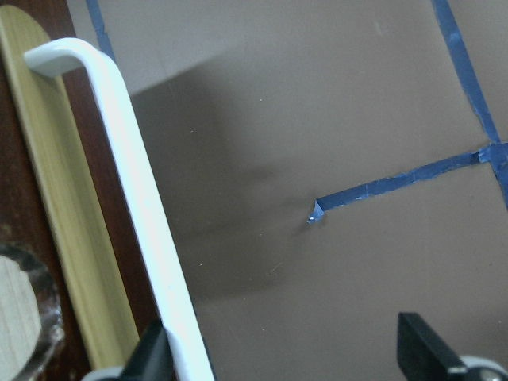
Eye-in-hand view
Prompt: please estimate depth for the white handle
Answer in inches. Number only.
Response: 6.2

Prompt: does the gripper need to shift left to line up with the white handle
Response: Yes.

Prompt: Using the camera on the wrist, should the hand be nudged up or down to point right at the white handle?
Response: up

